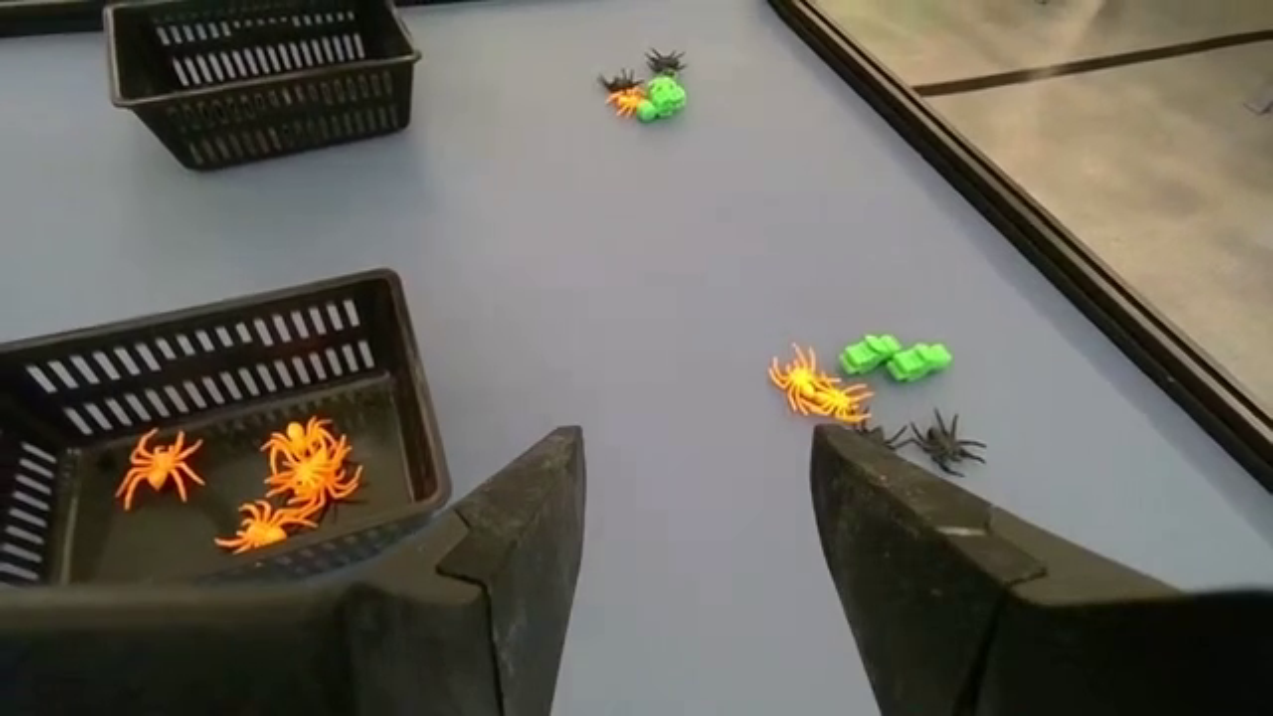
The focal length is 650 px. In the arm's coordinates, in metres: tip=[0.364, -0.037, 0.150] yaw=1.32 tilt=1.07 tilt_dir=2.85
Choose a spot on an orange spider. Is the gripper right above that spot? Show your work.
Orange spider: at (162, 466)
Spot straight below the gripper: (635, 691)
Gap right in the image ≈ -0.189 m
Gap up in the image ≈ 0.073 m
Image right, in the arm's axes = (cos(yaw), sin(yaw)) = (cos(1.32), sin(1.32)) = (0.248, 0.969)
Image up, in the arm's axes = (-sin(yaw), cos(yaw)) = (-0.969, 0.248)
Move = gap right × image right + gap up × image up = -0.189 × (0.248, 0.969) + 0.073 × (-0.969, 0.248) = (-0.118, -0.165) m
Target = tip + move = (0.364, -0.037) + (-0.118, -0.165) = (0.246, -0.202) m
Distance to move = √((-0.118)² + (-0.165)²) = 0.203 m
Lined up (within 0.02 m)? 0.203 ≥ 0.02, so no
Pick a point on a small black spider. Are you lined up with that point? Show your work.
Small black spider: at (939, 440)
Spot straight below the gripper: (635, 691)
Gap right in the image ≈ 0.143 m
Gap up in the image ≈ 0.109 m
Image right, in the arm's axes = (cos(yaw), sin(yaw)) = (cos(1.32), sin(1.32)) = (0.248, 0.969)
Image up, in the arm's axes = (-sin(yaw), cos(yaw)) = (-0.969, 0.248)
Move = gap right × image right + gap up × image up = 0.143 × (0.248, 0.969) + 0.109 × (-0.969, 0.248) = (-0.070, 0.166) m
Target = tip + move = (0.364, -0.037) + (-0.070, 0.166) = (0.294, 0.129) m
Distance to move = √((-0.070)² + 0.166²) = 0.180 m
Lined up (within 0.02 m)? 0.180 ≥ 0.02, so no
